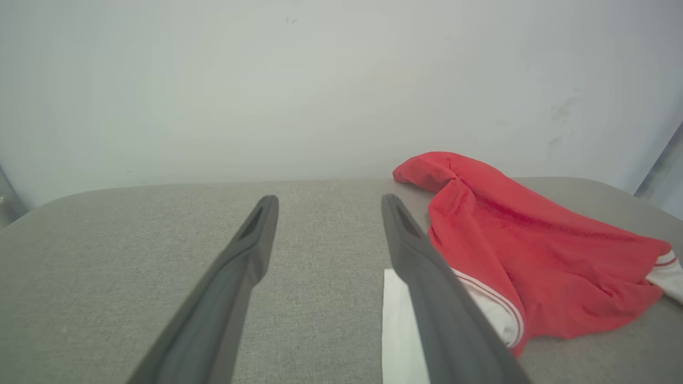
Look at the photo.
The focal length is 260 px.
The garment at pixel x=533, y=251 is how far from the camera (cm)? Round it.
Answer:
30 cm
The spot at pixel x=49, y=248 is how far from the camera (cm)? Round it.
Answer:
28 cm
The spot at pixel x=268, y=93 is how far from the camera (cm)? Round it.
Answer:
55 cm
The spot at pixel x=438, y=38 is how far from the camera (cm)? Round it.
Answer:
55 cm
